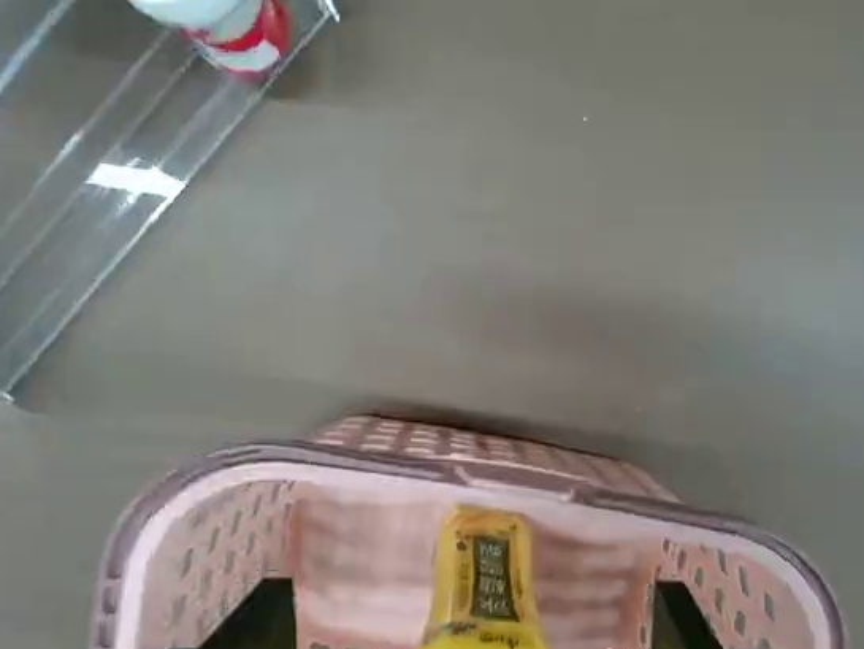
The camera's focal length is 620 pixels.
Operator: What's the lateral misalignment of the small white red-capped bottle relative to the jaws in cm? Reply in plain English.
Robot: About 12 centimeters to the left.
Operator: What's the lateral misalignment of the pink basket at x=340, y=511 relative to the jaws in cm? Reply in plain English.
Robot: About 11 centimeters to the left.
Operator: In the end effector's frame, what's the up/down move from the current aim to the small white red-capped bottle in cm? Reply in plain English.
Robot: 20 centimeters up relative to the gripper axis.
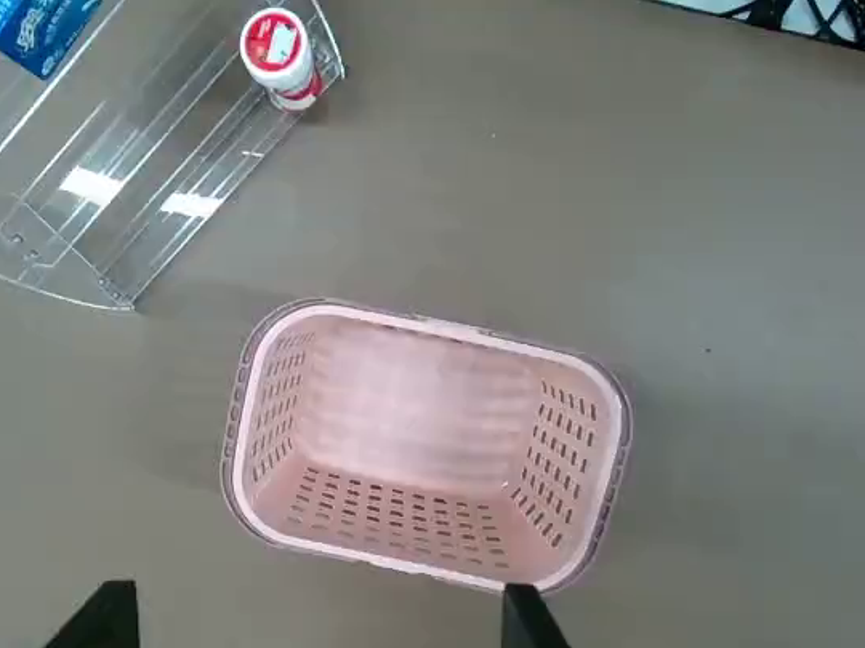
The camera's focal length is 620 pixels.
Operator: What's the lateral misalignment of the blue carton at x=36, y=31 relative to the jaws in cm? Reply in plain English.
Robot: About 20 centimeters to the left.
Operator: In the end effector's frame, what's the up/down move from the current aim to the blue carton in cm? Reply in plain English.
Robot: 24 centimeters up relative to the gripper axis.
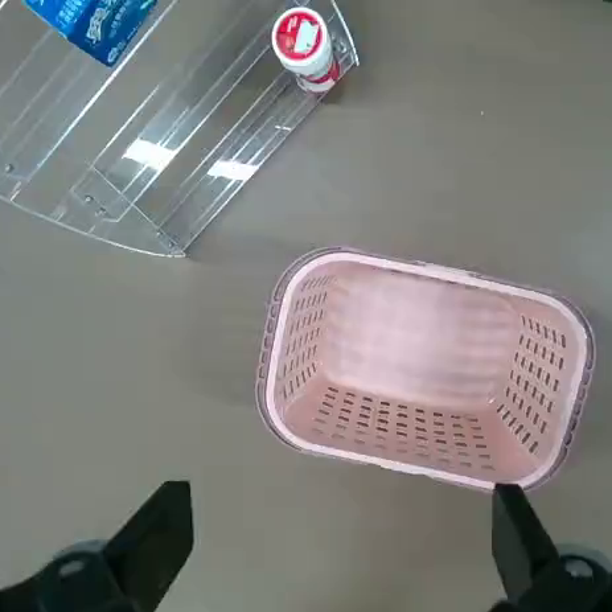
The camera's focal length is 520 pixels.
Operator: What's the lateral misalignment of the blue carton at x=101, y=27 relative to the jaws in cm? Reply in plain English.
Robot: About 20 centimeters to the left.
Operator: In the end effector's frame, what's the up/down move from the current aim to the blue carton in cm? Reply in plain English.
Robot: 24 centimeters up relative to the gripper axis.
